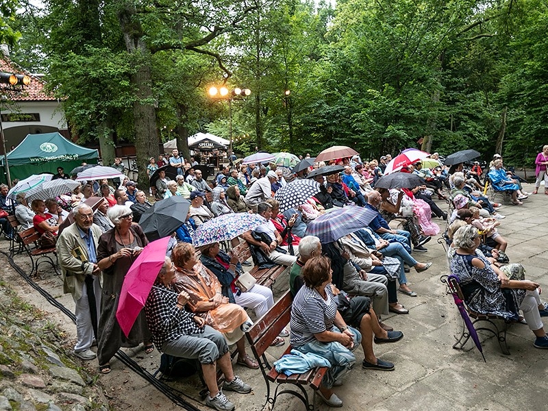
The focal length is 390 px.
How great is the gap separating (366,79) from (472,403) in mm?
17375

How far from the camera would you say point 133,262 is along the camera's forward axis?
156 inches

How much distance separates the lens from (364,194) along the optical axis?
10295 millimetres

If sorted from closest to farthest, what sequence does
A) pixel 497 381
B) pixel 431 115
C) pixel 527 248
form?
pixel 497 381, pixel 527 248, pixel 431 115

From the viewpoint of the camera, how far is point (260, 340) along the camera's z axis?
3365 millimetres

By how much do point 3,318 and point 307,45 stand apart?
18.3 meters

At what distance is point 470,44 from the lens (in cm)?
2150

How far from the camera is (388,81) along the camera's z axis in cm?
1793

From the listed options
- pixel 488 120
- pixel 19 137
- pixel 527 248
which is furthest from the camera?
pixel 19 137

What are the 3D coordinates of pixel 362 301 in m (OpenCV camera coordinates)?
(0.87, 0.95, 3.84)

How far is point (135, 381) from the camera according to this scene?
392cm

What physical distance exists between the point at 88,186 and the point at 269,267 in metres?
4.88

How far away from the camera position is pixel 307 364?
10.2 feet

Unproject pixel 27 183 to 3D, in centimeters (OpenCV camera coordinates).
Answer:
(-513, -45, 832)

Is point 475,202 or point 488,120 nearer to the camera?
point 475,202

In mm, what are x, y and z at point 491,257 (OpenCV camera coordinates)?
(2730, 658, 4817)

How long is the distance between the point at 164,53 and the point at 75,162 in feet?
21.8

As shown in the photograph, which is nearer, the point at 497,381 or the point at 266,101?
the point at 497,381

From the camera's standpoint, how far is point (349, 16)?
101 feet

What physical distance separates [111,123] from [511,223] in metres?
16.2

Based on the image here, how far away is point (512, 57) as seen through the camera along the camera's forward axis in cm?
1898

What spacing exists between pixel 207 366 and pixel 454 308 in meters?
3.49
